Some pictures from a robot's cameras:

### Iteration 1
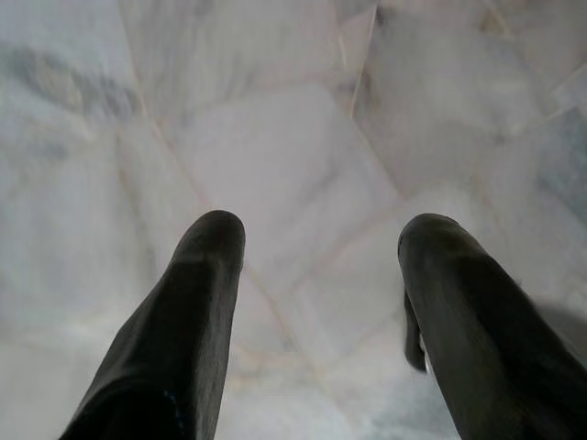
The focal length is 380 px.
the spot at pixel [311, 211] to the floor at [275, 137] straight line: 14.6 centimetres
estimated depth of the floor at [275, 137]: 65.0 centimetres

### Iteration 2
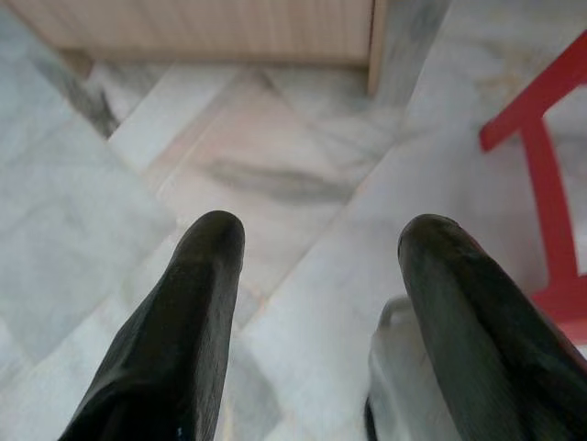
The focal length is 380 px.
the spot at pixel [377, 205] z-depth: 58.7 centimetres
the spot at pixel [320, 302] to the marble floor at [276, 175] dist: 22.0 centimetres
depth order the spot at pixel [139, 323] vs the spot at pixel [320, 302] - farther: The spot at pixel [320, 302]

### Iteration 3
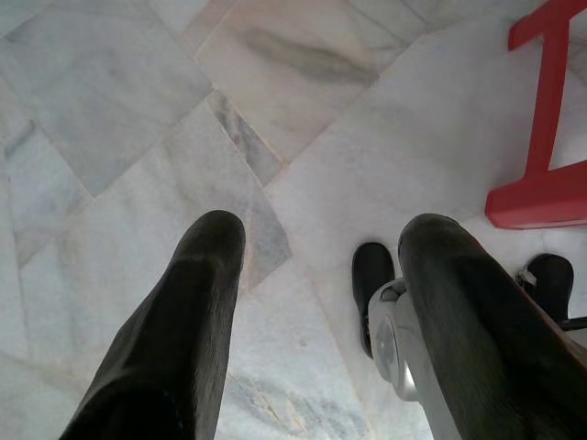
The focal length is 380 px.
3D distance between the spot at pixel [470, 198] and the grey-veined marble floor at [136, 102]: 62.5 centimetres
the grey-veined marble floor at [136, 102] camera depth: 70.1 centimetres
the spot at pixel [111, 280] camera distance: 70.4 centimetres
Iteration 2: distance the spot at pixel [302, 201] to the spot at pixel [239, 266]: 50.4 centimetres
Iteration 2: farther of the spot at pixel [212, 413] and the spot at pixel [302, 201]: The spot at pixel [302, 201]
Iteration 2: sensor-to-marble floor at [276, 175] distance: 62.5 centimetres
